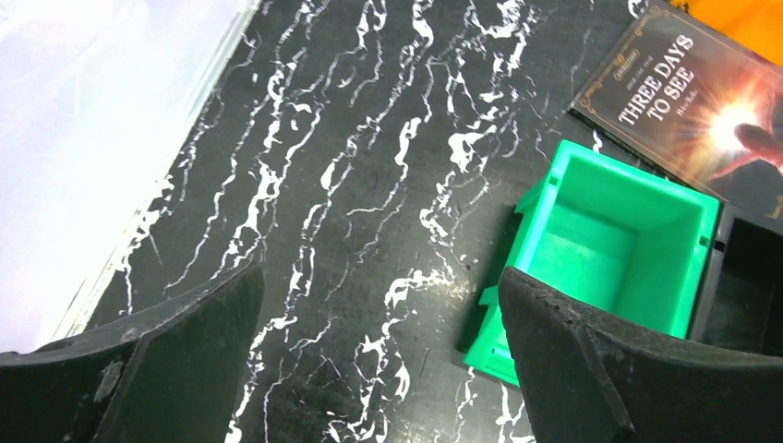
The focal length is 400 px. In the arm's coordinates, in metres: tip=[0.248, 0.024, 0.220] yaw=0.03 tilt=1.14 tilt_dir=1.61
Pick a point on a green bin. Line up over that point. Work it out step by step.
Green bin: pixel (619, 234)
Going straight down, the gripper lands at: (383, 307)
Gap right in the picture: about 0.212 m
Gap up in the picture: about 0.064 m
Picture right, in the arm's axes = (cos(yaw), sin(yaw)) = (cos(0.03), sin(0.03)) = (1.000, 0.030)
Picture up, in the arm's axes = (-sin(yaw), cos(yaw)) = (-0.030, 1.000)
Move = gap right * picture right + gap up * picture up = 0.212 * (1.000, 0.030) + 0.064 * (-0.030, 1.000) = (0.210, 0.070) m
Goal = tip + move = (0.248, 0.024) + (0.210, 0.070) = (0.458, 0.094) m
Length of the move = sqrt(0.210^2 + 0.070^2) = 0.221 m
Lined up before the move (within 0.02 m)? 0.221 >= 0.02, so no
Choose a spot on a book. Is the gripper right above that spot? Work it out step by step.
Book: pixel (702, 102)
Going straight down, the gripper lands at: (383, 307)
Gap right in the picture: about 0.305 m
Gap up in the picture: about 0.190 m
Picture right, in the arm's axes = (cos(yaw), sin(yaw)) = (cos(0.03), sin(0.03)) = (1.000, 0.030)
Picture up, in the arm's axes = (-sin(yaw), cos(yaw)) = (-0.030, 1.000)
Move = gap right * picture right + gap up * picture up = 0.305 * (1.000, 0.030) + 0.190 * (-0.030, 1.000) = (0.299, 0.199) m
Goal = tip + move = (0.248, 0.024) + (0.299, 0.199) = (0.547, 0.223) m
Length of the move = sqrt(0.299^2 + 0.199^2) = 0.359 m
Lined up (within 0.02 m)? 0.359 >= 0.02, so no
